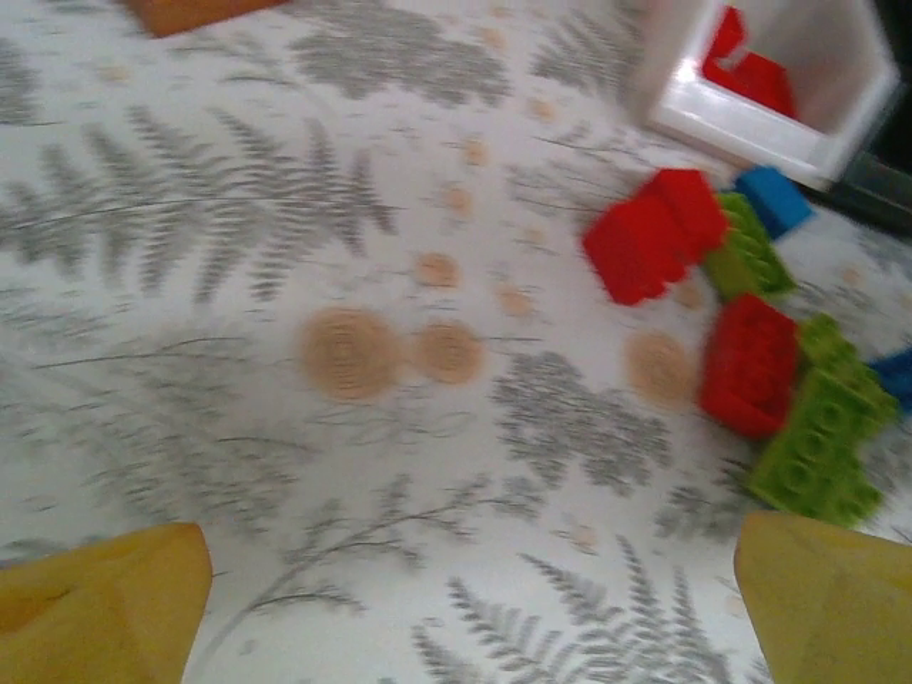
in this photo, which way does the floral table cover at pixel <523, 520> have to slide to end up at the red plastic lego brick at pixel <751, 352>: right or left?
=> right
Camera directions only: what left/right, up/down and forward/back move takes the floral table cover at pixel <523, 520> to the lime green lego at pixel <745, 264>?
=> 12.7 cm right / 10.9 cm up / 8.0 cm forward
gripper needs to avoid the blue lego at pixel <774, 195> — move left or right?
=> left
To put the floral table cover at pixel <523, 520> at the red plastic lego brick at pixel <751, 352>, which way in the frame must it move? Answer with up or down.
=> up
